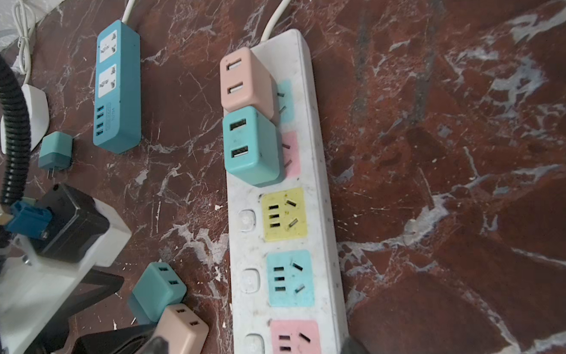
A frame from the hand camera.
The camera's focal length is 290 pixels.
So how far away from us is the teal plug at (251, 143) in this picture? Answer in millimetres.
183
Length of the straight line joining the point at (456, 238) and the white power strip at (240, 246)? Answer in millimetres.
145
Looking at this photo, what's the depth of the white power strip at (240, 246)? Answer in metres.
0.221
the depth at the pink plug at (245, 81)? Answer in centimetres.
19.5
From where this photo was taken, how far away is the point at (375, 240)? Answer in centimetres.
21.5
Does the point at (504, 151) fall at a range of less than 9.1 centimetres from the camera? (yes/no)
no
